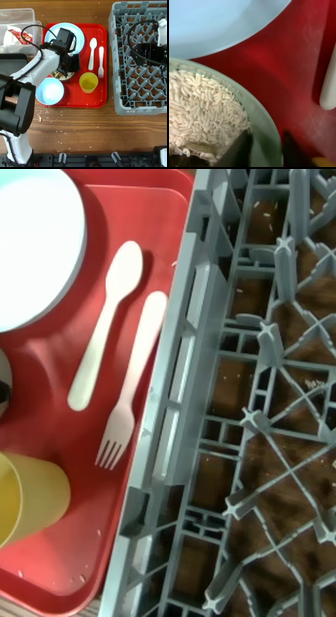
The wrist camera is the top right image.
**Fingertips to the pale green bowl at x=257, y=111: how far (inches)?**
0.7

